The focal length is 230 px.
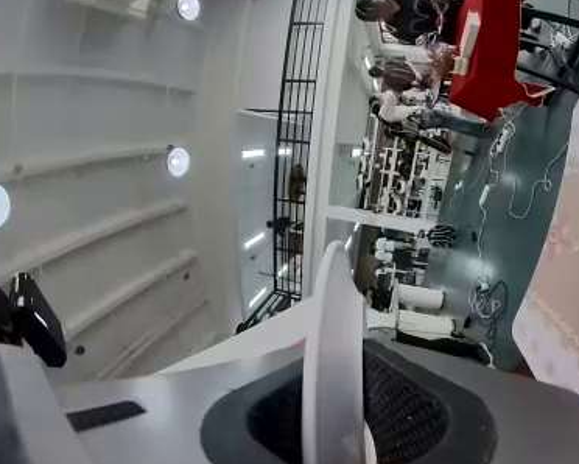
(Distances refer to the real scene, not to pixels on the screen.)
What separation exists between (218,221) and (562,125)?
6.62m

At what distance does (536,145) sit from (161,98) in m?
6.24

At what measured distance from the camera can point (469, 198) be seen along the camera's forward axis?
235.9 centimetres

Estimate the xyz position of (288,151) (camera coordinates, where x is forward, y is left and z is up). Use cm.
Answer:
(513.1, 5.8, 175.6)

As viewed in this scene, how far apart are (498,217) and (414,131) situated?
1402mm

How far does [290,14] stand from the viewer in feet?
13.12

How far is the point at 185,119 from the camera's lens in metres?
5.39

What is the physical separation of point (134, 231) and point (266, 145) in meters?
4.45

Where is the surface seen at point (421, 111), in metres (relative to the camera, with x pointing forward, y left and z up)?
(2.239, -1.444, 1.416)

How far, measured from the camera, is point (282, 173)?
17.920 ft

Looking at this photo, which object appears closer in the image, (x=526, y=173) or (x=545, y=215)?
(x=545, y=215)

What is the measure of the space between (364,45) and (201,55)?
3.88 metres

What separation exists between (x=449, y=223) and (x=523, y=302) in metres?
3.39

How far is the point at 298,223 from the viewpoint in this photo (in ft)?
18.50

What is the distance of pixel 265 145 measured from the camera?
289.54 inches

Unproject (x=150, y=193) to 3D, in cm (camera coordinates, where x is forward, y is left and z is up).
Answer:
(532.2, 321.1, 83.2)

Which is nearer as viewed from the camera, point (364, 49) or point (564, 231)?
point (564, 231)

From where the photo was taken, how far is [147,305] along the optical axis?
561.1 centimetres

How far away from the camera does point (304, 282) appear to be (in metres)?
5.50

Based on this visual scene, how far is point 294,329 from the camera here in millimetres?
2889

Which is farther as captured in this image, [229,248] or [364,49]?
[229,248]

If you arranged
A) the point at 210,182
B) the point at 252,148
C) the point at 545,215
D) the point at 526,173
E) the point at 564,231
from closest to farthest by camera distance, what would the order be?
1. the point at 564,231
2. the point at 545,215
3. the point at 526,173
4. the point at 210,182
5. the point at 252,148

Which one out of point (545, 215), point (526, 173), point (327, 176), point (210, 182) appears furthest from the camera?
point (210, 182)
